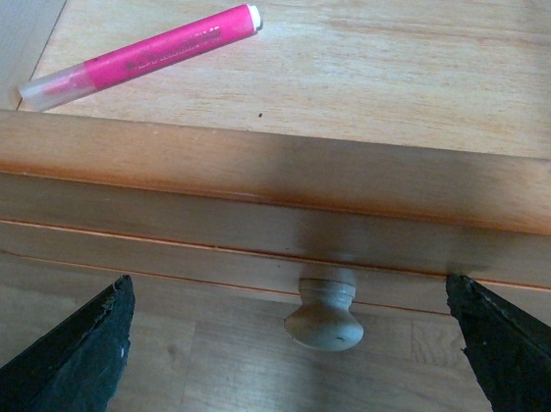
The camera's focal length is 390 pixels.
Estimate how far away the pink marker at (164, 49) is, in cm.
20.0
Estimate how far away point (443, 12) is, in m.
0.213
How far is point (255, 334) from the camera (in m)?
0.459
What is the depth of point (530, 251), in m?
0.080
